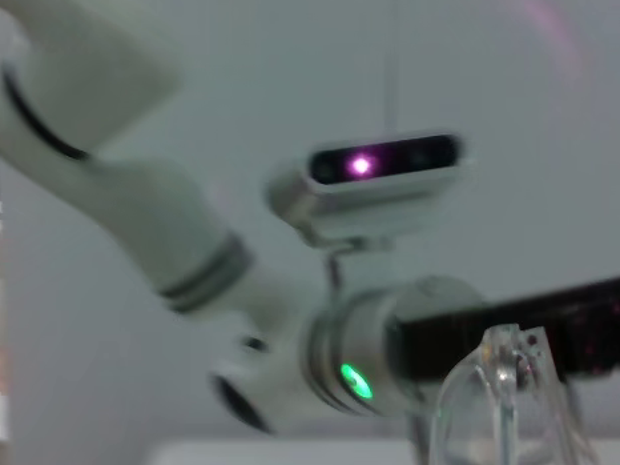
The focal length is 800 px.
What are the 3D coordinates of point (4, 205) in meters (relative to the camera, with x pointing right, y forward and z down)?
(-0.294, 0.769, -0.026)

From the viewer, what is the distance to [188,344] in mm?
781

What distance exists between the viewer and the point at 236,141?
2.468ft

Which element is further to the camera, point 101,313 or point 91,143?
point 101,313

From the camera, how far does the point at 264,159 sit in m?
0.754

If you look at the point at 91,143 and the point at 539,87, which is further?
the point at 539,87

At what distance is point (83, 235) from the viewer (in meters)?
0.769

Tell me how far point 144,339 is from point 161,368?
1.31 inches

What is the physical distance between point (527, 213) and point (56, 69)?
1.630 ft

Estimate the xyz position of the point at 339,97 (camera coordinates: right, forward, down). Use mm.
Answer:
(28, 744, -125)

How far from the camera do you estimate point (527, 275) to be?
0.765 metres

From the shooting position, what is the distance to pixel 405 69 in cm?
73.9

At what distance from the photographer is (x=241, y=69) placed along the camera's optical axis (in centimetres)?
74.3

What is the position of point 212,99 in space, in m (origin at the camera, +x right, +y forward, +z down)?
(-0.092, 0.747, -0.125)

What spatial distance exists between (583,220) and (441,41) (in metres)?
0.210

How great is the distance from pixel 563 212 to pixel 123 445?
1.565 feet

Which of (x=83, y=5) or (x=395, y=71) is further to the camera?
(x=395, y=71)

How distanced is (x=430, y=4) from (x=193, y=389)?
0.426 m

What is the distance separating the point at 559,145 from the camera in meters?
0.747

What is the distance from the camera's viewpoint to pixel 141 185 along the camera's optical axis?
441 millimetres

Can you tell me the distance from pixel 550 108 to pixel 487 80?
0.203ft
